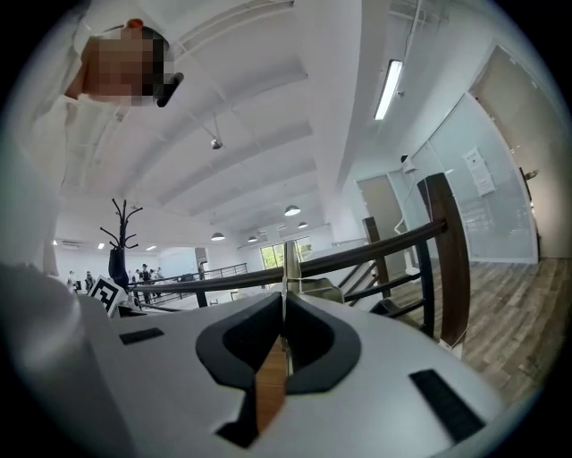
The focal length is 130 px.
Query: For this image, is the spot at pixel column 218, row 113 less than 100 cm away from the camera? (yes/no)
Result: No.
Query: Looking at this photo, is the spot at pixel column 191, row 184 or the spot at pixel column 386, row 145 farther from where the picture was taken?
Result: The spot at pixel column 191, row 184.
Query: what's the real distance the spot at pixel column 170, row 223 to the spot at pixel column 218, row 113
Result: 475 cm.
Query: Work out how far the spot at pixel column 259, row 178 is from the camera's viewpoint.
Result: 449 cm.
